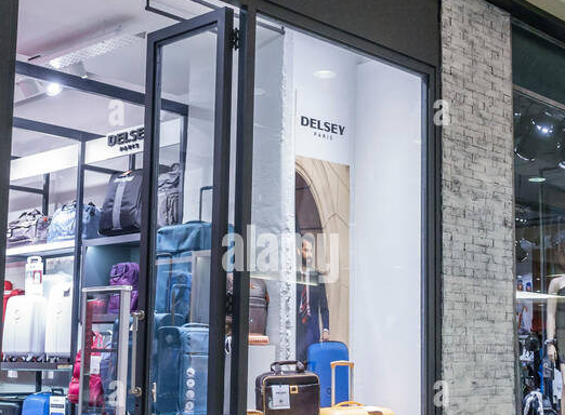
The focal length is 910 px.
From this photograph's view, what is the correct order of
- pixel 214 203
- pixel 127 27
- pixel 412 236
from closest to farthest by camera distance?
pixel 214 203
pixel 412 236
pixel 127 27

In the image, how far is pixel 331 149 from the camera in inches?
223

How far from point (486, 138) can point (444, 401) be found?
1.74 metres

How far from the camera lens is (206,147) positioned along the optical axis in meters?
4.61

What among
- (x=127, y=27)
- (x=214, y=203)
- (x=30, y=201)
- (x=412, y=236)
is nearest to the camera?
(x=214, y=203)

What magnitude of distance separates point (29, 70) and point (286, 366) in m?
3.97

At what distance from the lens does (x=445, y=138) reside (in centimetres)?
549

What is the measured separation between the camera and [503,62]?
6136mm

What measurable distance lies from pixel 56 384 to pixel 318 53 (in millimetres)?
4467

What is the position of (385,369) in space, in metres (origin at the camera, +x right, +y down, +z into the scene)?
(0.61, 0.95, 5.31)

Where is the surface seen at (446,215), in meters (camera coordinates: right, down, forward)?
(0.96, 0.05, 5.39)

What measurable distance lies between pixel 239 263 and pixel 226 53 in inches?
39.9

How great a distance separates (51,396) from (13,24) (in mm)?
4748

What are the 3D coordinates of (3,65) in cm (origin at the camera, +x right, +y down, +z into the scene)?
(-104, -52, 347)

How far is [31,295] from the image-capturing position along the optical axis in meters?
8.17

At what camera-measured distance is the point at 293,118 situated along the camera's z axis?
17.8 feet

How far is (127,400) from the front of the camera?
507cm

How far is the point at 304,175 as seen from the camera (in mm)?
5548

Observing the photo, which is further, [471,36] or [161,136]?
[471,36]

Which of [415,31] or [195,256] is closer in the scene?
[195,256]

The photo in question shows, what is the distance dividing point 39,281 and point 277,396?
13.5 feet

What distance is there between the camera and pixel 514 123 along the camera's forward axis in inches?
244

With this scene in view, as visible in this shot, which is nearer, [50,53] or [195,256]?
[195,256]
